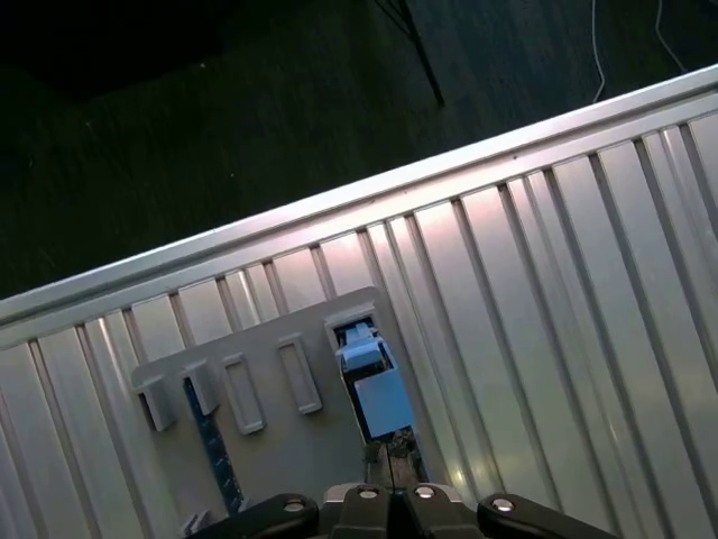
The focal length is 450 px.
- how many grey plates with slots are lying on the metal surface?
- just one
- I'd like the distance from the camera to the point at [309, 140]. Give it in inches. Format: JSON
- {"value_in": 45.7}
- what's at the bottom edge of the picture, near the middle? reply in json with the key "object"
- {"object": "black gripper"}
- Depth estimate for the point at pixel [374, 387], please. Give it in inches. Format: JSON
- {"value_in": 7.7}
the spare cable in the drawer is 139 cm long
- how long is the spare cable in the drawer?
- 139 cm
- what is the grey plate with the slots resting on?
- a ribbed silver metal surface
